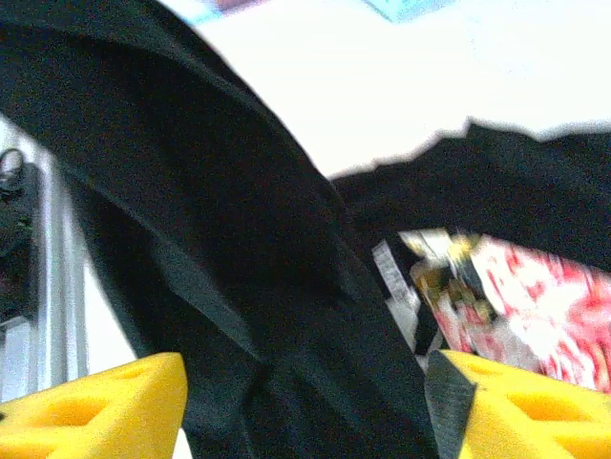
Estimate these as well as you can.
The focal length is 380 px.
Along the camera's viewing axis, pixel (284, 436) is 214 millimetres out.
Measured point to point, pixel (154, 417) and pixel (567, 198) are 277 millimetres apart.
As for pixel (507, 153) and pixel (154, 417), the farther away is pixel (507, 153).
